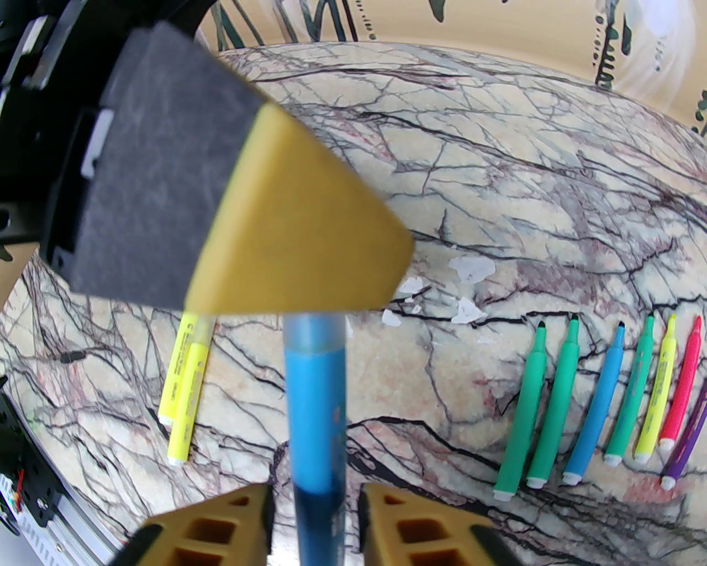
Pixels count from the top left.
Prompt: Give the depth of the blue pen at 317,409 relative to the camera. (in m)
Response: Estimated at 0.08 meters.

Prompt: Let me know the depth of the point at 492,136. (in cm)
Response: 32 centimeters from the camera.

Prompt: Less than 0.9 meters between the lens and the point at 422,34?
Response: yes

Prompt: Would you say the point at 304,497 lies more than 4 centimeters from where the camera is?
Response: yes

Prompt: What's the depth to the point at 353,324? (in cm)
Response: 27 centimeters, roughly.

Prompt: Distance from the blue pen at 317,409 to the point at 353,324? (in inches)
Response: roughly 7 inches

